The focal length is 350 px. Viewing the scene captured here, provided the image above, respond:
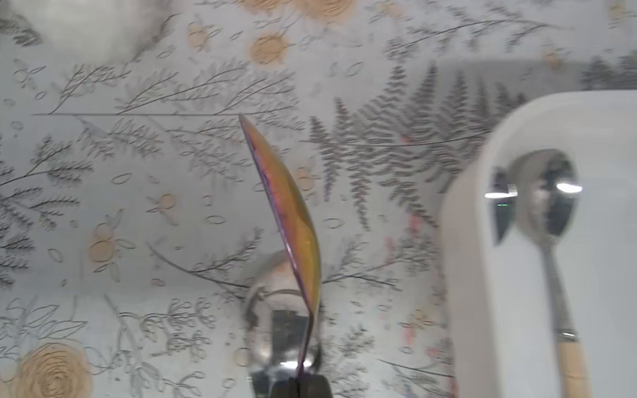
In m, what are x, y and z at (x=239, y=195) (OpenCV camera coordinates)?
(-0.045, -0.002, 0.199)

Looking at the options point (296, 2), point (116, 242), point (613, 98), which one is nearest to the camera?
point (613, 98)

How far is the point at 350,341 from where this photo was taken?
192mm

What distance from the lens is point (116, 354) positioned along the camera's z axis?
0.582 feet

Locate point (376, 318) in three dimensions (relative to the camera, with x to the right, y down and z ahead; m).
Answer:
(0.030, 0.060, 0.196)

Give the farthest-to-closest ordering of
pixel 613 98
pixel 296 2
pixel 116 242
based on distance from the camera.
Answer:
pixel 296 2
pixel 116 242
pixel 613 98

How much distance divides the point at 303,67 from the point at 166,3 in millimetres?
95

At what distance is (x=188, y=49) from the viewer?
0.693 ft

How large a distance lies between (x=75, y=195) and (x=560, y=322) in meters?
0.270

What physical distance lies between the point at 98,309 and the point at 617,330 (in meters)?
0.279

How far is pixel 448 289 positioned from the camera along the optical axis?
194 mm

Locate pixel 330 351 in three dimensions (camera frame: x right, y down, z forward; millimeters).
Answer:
(6, 75, 190)

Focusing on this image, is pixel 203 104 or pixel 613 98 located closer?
pixel 613 98

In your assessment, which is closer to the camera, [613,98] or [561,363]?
[613,98]

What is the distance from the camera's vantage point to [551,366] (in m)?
0.198

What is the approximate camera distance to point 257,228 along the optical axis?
197 millimetres

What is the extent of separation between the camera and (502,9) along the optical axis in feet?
0.789

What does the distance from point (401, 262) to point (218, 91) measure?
142 millimetres

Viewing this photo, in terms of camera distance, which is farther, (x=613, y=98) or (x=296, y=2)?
(x=296, y=2)

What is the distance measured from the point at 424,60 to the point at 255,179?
5.01 inches

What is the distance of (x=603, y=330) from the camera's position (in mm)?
204

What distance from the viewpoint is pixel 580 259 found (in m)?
0.210
